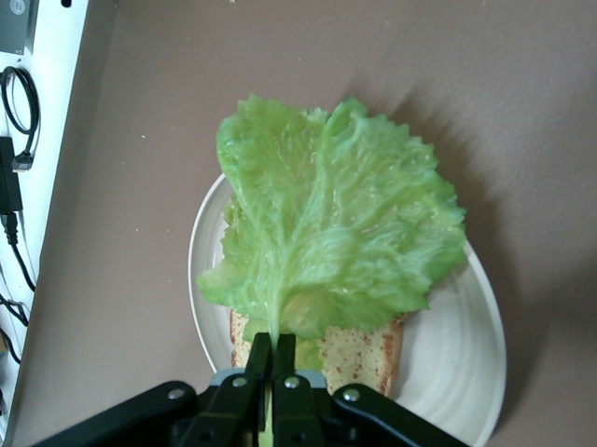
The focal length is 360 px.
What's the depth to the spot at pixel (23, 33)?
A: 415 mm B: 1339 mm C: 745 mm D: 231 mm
A
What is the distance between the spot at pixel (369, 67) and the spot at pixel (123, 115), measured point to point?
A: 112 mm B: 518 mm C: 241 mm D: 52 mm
C
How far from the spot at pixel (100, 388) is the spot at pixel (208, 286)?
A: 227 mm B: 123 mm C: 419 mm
C
